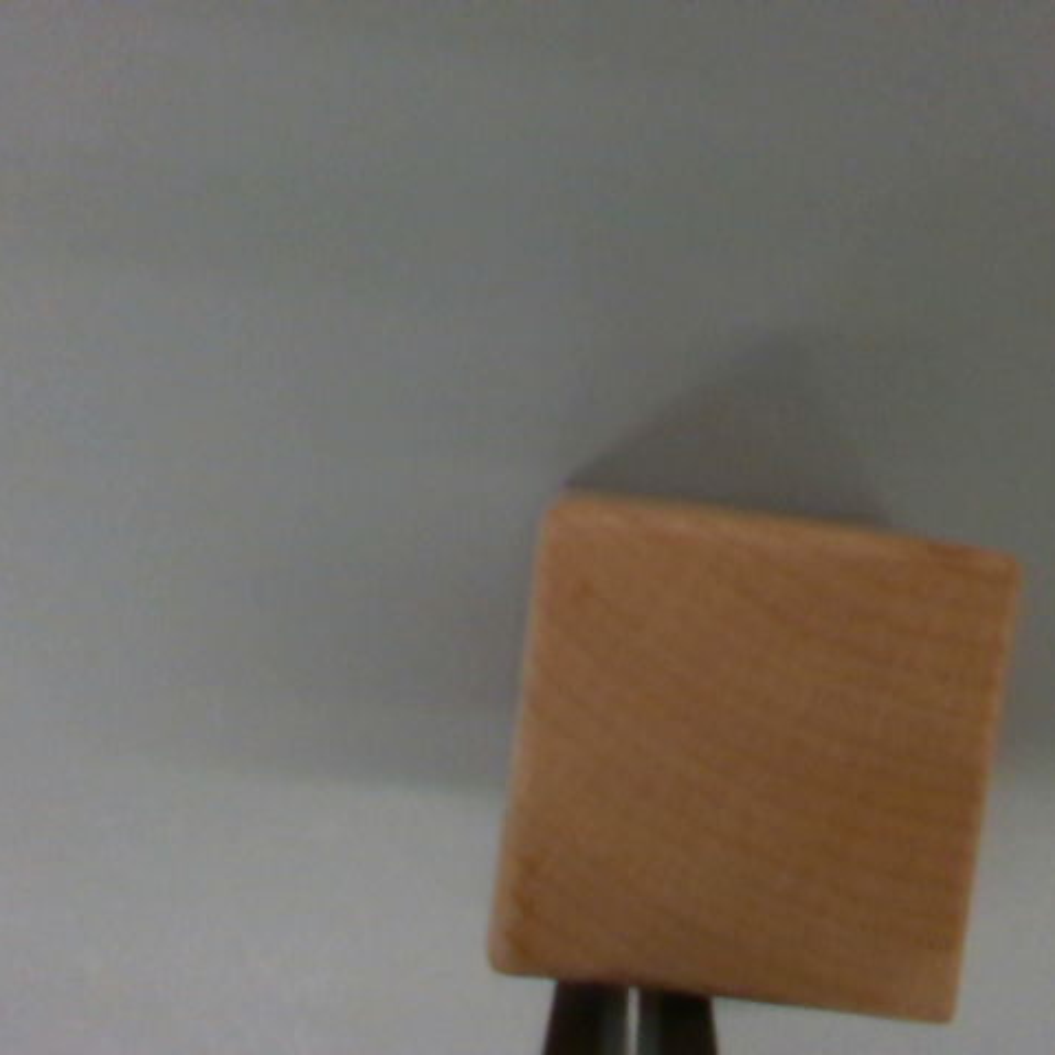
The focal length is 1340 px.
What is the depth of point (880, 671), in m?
0.121
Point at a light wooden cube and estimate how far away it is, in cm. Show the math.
Position in the image: (757, 724)
Edge pixels: (724, 995), (783, 519)
Size in pixels = √((783 - 724)² + (995 - 519)²) = 480 px
True size ≈ 4.4 cm
Distance = focal length × true size / size in pixels = 1340 × 4.4 / 480 = 12.3 cm
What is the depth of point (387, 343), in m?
0.158
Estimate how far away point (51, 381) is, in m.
0.156
